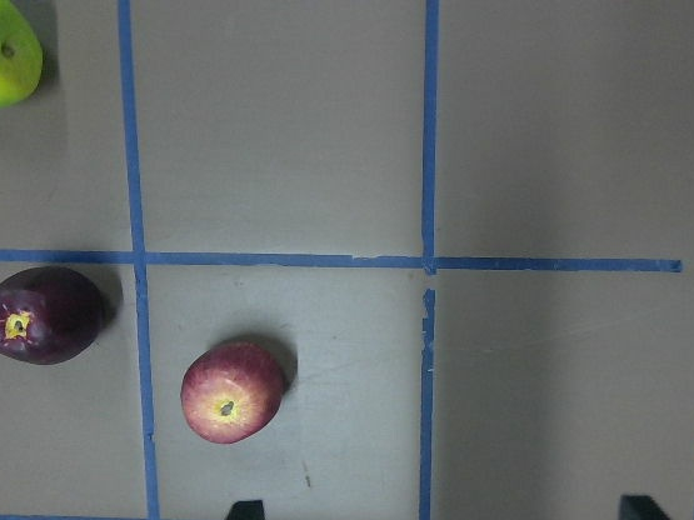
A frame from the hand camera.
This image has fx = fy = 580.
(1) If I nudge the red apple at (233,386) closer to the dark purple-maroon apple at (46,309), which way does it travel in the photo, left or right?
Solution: left
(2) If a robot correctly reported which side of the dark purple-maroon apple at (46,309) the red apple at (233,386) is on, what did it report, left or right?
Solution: right
